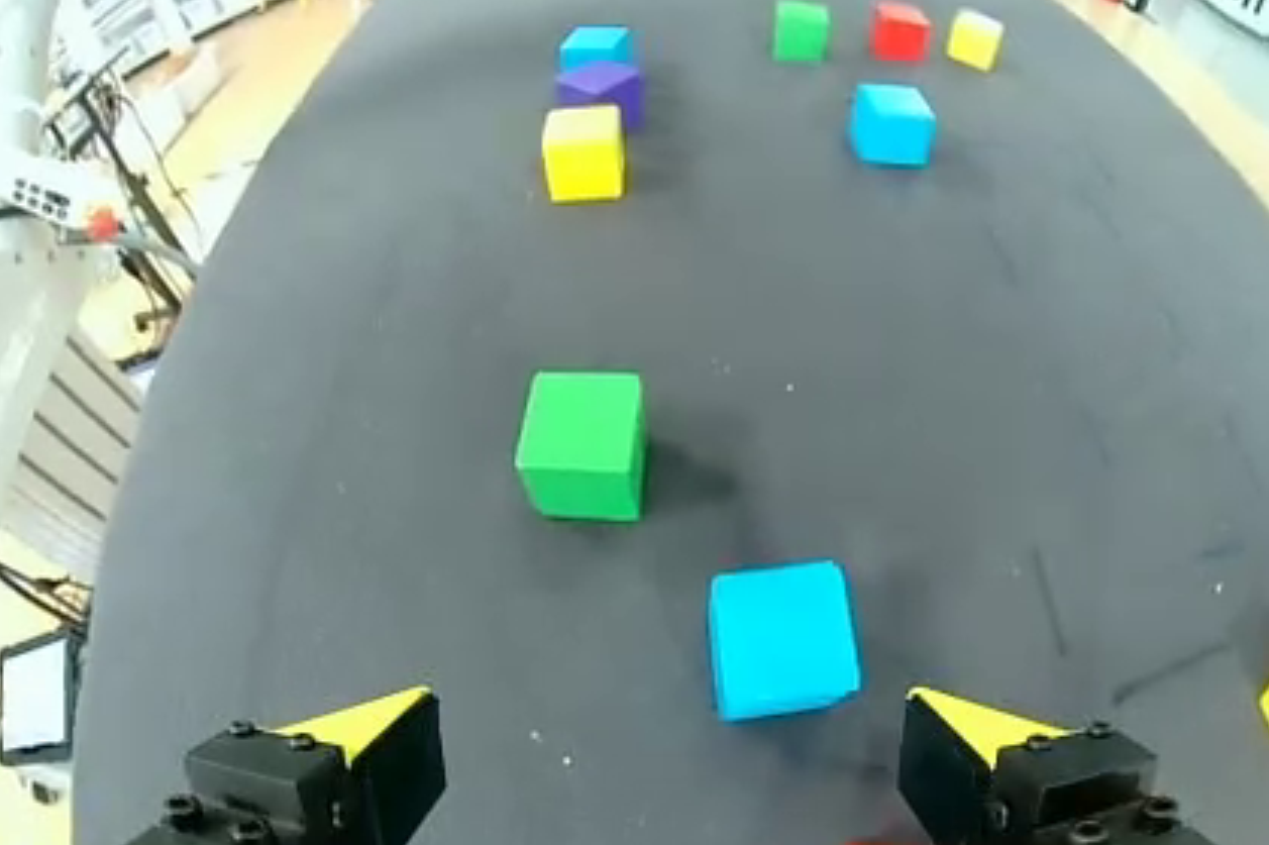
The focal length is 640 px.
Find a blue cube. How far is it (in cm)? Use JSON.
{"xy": [779, 619], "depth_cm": 13.7}
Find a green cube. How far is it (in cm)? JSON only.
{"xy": [586, 434], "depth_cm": 16.0}
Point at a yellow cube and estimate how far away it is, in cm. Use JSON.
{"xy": [586, 155], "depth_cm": 23.2}
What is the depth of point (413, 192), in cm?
26.1
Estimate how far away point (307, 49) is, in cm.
207.3
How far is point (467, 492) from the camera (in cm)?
18.6
